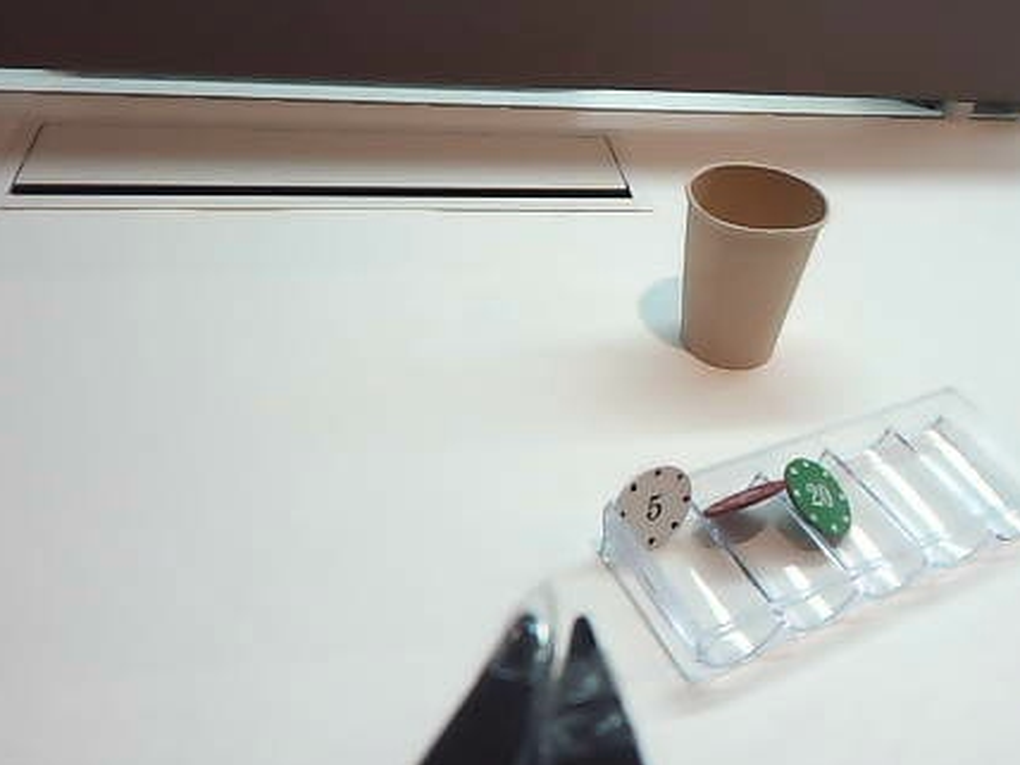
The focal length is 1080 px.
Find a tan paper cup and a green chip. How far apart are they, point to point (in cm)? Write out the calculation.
Tan paper cup: pixel (747, 260), depth ≈ 53.5 cm
Green chip: pixel (816, 496), depth ≈ 48.0 cm
Gap in the image plane ≈ 10.6 cm
Depth gap = 53.5 − 48.0 = 5.5 cm
Straight-line distance = √(gap in the image plane² + depth gap²) = √(10.6² + 5.5²) = 11.9 cm
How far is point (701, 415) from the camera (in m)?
0.54
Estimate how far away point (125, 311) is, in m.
0.55
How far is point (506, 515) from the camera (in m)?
0.47
